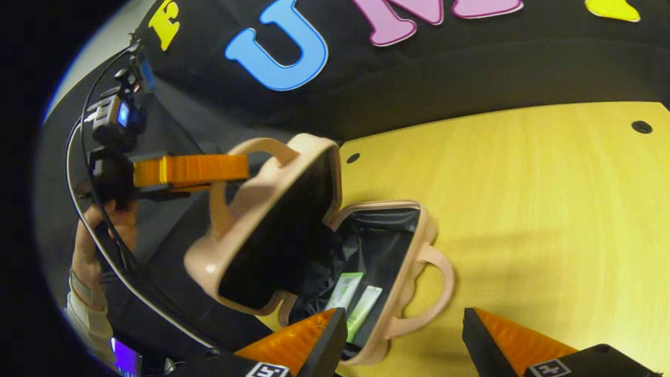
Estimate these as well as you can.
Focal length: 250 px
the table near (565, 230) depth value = 9.8 inches.
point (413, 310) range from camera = 13.0 inches.
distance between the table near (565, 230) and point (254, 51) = 36.6 inches.
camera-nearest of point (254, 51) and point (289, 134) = Point (254, 51).
